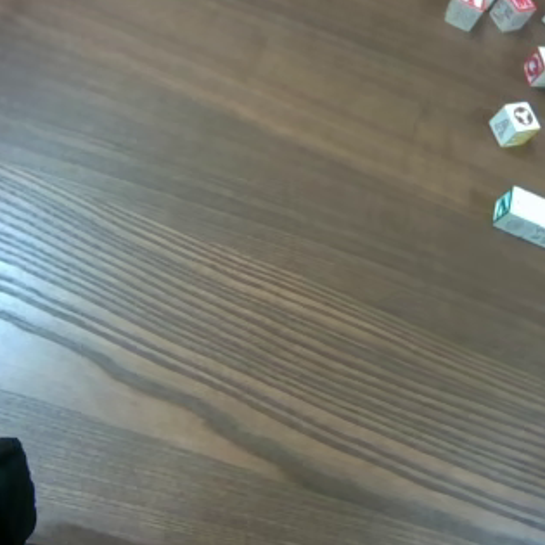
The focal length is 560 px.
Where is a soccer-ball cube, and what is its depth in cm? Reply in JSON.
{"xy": [516, 127], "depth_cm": 53.1}
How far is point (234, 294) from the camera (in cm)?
43.2
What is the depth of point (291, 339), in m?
0.431
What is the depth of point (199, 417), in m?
0.395
